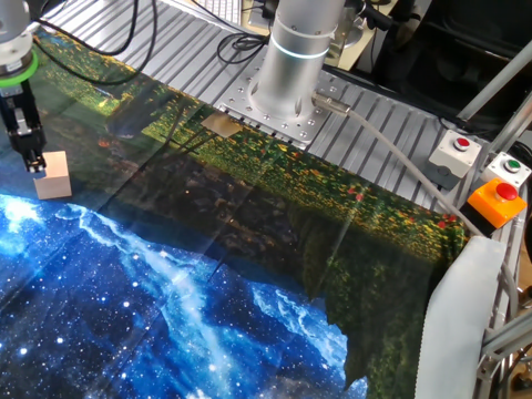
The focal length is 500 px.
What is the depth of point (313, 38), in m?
0.98
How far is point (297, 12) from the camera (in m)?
0.95
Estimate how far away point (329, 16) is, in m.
0.95
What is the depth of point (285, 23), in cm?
98.4
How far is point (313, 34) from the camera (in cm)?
97.5
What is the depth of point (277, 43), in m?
1.03
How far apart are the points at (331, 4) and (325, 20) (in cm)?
3.2
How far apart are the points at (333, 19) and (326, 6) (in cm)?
4.1
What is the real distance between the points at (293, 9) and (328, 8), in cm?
6.6
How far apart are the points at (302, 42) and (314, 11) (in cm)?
6.9
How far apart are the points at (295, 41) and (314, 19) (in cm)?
6.0
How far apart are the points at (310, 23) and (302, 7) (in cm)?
3.6
